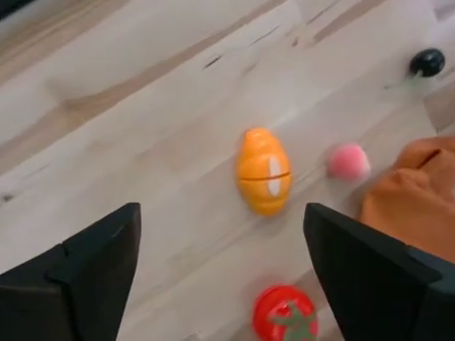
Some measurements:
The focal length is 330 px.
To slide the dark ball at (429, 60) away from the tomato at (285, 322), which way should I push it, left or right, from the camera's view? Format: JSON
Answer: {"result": "right"}
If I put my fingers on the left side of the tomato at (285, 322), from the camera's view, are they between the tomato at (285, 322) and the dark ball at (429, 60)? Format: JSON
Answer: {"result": "no"}
